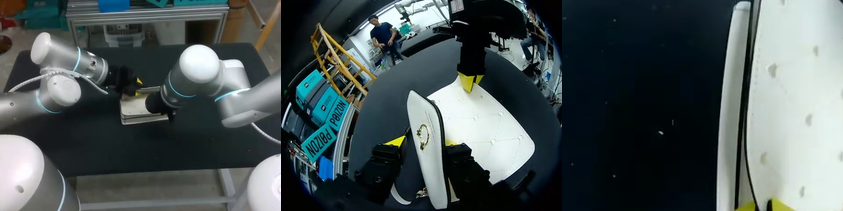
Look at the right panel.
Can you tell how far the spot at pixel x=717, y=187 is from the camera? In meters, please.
0.129 meters.

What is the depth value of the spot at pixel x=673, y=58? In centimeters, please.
13.9 centimeters.

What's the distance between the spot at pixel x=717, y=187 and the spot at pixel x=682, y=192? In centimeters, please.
2.5 centimeters.

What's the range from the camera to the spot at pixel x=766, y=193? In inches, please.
3.9 inches.

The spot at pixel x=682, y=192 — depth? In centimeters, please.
12.5 centimeters.

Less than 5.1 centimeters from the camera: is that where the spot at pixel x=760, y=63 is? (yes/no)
No.

